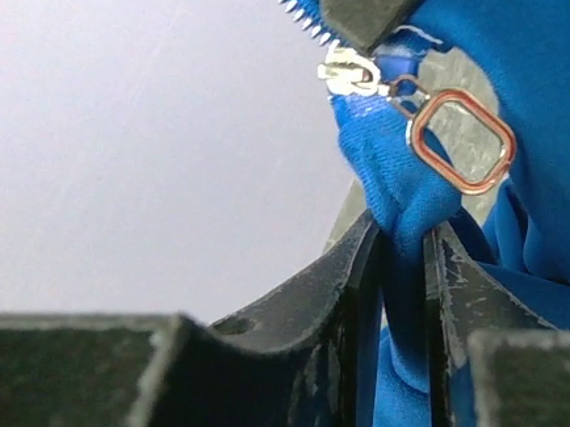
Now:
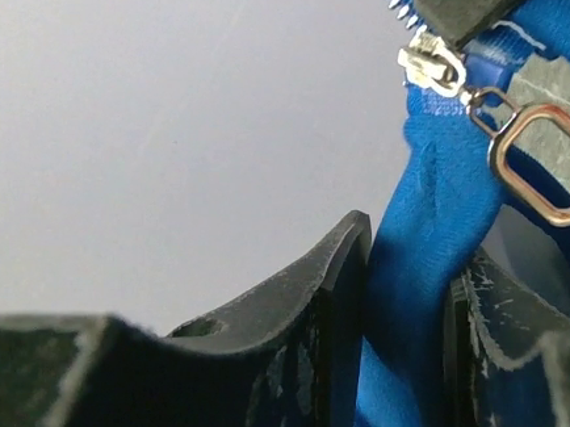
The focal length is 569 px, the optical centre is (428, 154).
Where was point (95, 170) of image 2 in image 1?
[15, 211]
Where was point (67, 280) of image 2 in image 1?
out of view
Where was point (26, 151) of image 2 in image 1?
out of view
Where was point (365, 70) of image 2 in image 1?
[286, 98]
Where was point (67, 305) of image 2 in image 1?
out of view
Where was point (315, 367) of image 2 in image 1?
on the gripper
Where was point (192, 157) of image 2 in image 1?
[117, 192]
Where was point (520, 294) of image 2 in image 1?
on the gripper
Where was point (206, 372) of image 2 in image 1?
on the gripper
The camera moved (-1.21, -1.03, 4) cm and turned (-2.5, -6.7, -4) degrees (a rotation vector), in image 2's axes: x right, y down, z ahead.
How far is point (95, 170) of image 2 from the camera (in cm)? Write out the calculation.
Same point in image 1: (15, 211)
Lens distortion: too large to triangulate
Depth: about 54.8 cm
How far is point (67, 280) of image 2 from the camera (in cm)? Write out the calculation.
Same point in image 1: out of view, so can't triangulate
Depth: about 55.0 cm
